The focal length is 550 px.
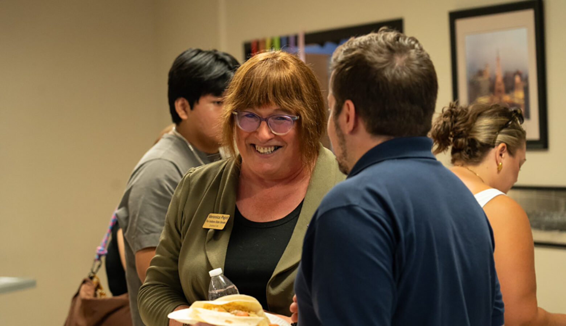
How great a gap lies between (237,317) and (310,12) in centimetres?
330

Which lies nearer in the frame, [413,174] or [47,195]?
[413,174]

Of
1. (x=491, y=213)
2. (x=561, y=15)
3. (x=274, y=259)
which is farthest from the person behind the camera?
(x=561, y=15)

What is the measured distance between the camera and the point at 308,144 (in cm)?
168

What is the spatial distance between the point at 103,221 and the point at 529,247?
383cm

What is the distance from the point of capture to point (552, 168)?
10.3ft

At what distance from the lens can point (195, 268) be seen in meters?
1.60

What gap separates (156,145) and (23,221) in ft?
8.53

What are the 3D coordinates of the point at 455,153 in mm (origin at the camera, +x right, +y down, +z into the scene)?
(654, -38, 2090)

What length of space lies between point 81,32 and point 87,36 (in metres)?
0.06

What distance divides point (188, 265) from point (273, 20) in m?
3.19

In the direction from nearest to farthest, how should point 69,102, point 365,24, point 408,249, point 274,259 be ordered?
point 408,249 < point 274,259 < point 365,24 < point 69,102

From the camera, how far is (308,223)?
1.60 meters

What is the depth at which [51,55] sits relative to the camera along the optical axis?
14.8 ft

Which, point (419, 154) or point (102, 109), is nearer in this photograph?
point (419, 154)

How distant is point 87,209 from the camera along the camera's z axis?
185 inches

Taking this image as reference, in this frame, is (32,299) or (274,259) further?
(32,299)

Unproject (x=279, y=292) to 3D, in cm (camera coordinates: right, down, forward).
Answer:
(-1, 35, 150)

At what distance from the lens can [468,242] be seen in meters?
1.02

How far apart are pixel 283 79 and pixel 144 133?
3.80 metres

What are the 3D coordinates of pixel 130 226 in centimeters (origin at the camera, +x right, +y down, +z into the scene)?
(-57, 24, 206)

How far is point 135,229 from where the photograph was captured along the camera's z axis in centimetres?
203

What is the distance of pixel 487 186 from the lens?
6.42 feet
